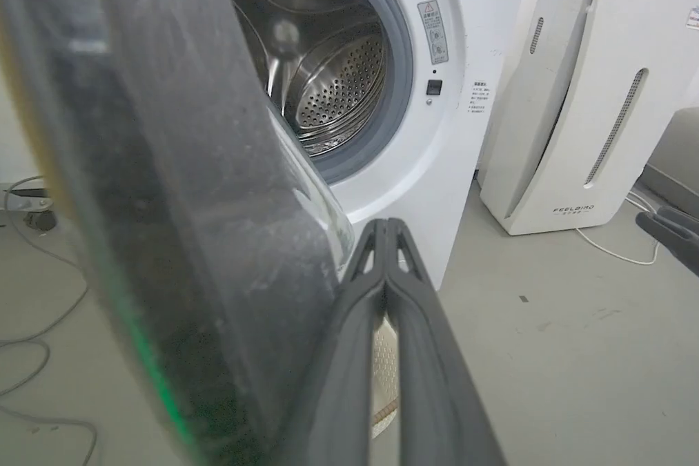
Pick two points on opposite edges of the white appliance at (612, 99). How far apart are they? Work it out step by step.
Actual span ≈ 41.3 cm
Edges: (518, 65), (668, 120)
Apparent span = √((668 − 518)² + (120 − 65)²) = 160 px
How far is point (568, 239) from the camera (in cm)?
103.1
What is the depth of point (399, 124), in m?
0.527
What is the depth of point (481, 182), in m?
1.199
